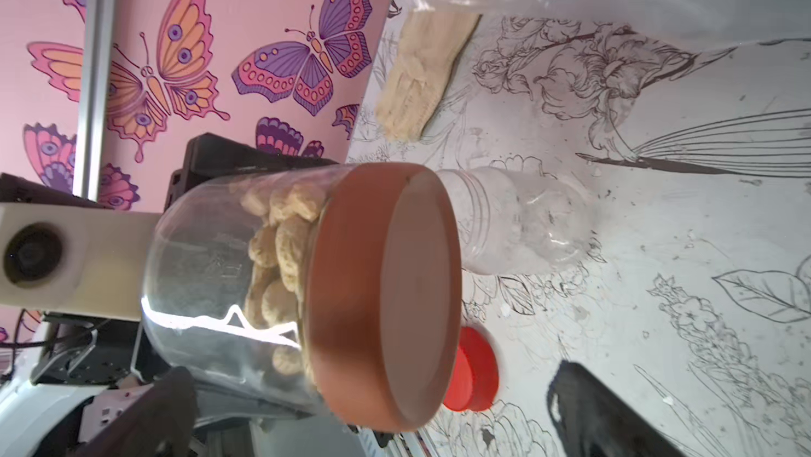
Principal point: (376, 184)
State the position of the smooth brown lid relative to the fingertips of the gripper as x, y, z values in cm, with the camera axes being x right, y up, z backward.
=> (-0.3, 1.5, 0.2)
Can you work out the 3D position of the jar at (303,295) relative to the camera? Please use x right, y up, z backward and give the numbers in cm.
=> (-1.9, -2.9, -9.9)
